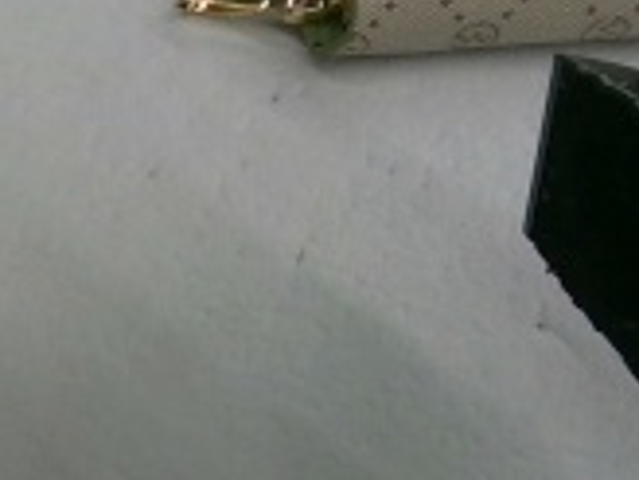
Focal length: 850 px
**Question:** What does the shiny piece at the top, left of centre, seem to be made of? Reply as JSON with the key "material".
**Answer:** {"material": "gold-coloured metal"}

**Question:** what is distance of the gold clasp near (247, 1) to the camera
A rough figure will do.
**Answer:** About 16 centimetres.

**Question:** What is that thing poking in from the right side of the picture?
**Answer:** A dark, angular object, mostly black

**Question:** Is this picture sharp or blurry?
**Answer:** Rather blurry and low-resolution

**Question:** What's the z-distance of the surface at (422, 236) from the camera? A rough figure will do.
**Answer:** About 14 centimetres.

